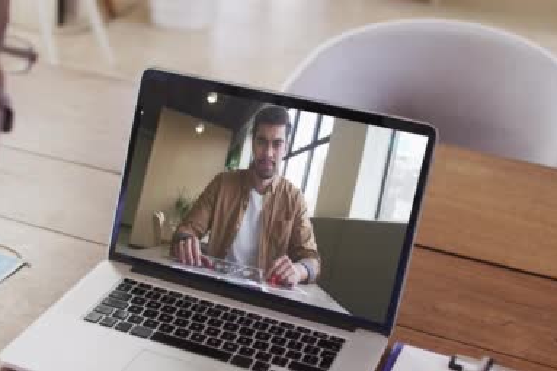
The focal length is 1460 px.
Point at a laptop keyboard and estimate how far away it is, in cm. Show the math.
Pixel: (218, 332)
Edges: (99, 303), (332, 361)
Size in pixels = sqrt((332 - 99)^2 + (361 - 303)^2) = 240 px
True size ≈ 25.3 cm
Depth = focal length * true size / size in pixels = 1460 * 25.3 / 240 = 153.9 cm
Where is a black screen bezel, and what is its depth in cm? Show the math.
Pixel: (259, 296)
Edges: (128, 156), (413, 243)
Size in pixels = sqrt((413 - 128)^2 + (243 - 156)^2) = 298 px
True size ≈ 32.4 cm
Depth = focal length * true size / size in pixels = 1460 * 32.4 / 298 = 158.7 cm
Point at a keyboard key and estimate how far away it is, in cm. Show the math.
Pixel: (191, 346)
Edges: (151, 336), (230, 357)
Size in pixels = sqrt((230 - 151)^2 + (357 - 336)^2) = 82 px
True size ≈ 8.4 cm
Depth = focal length * true size / size in pixels = 1460 * 8.4 / 82 = 149.6 cm
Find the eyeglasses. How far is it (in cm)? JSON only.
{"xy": [5, 51], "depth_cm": 119.6}
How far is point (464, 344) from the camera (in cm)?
155.7
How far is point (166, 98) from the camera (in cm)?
164.5
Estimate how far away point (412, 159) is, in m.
1.57
